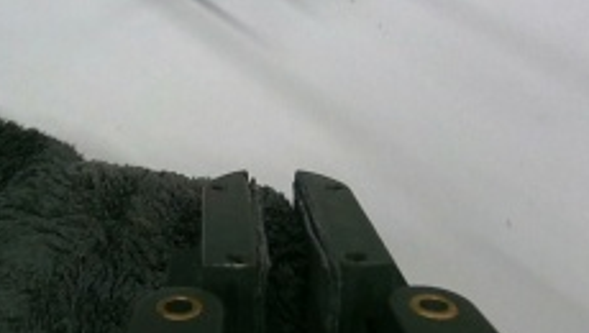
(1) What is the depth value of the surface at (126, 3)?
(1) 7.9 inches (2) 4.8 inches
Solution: (1) 7.9 inches
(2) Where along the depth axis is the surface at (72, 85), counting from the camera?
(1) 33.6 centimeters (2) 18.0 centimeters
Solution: (2) 18.0 centimeters
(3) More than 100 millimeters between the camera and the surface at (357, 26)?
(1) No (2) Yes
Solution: (2) Yes
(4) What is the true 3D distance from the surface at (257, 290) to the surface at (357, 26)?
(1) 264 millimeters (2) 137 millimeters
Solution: (2) 137 millimeters
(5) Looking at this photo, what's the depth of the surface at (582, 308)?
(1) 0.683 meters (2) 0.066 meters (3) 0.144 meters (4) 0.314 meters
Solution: (3) 0.144 meters
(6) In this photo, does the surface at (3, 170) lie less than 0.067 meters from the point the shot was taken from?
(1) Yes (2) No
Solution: (2) No
